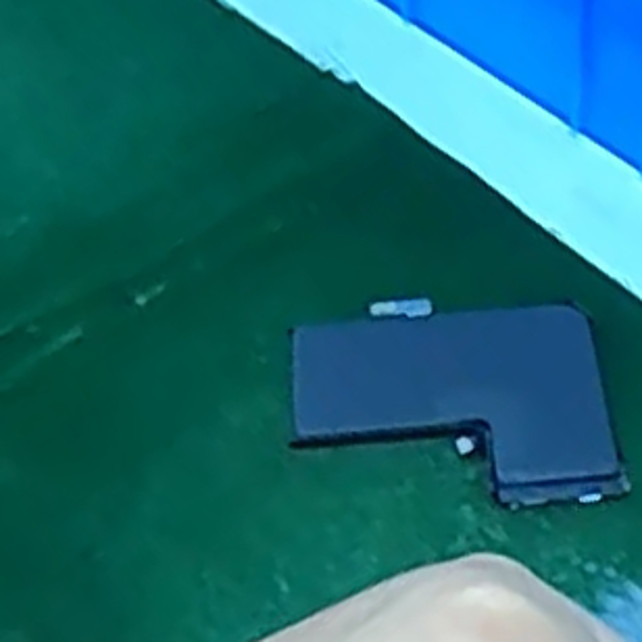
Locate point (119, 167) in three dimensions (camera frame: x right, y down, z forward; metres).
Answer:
(-0.060, -0.046, 0.411)

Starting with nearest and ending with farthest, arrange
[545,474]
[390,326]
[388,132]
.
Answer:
1. [545,474]
2. [390,326]
3. [388,132]

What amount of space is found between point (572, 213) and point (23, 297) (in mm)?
152

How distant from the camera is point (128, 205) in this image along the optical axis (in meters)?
0.397

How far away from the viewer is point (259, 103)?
42.8 cm

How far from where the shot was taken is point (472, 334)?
34.6 cm

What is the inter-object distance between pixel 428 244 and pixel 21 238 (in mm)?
116

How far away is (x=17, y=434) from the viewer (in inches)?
13.53

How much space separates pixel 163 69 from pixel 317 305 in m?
0.132

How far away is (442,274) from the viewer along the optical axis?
36.0 cm

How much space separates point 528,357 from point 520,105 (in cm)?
10.6

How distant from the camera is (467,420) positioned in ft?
1.076

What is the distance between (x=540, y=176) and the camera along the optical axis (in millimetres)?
389

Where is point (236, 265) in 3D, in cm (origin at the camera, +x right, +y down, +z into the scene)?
(-2.3, -1.5, 37.6)

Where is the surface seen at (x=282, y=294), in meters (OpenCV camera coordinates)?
(-0.010, -0.007, 0.363)

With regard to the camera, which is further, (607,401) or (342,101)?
(342,101)

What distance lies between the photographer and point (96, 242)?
15.20 inches

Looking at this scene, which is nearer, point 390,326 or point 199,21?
point 390,326

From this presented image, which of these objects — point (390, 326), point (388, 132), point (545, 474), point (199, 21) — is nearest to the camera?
point (545, 474)

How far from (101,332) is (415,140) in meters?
0.107

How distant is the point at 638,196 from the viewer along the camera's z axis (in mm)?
383

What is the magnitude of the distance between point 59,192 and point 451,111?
0.120m

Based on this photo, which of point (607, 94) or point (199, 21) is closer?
point (607, 94)
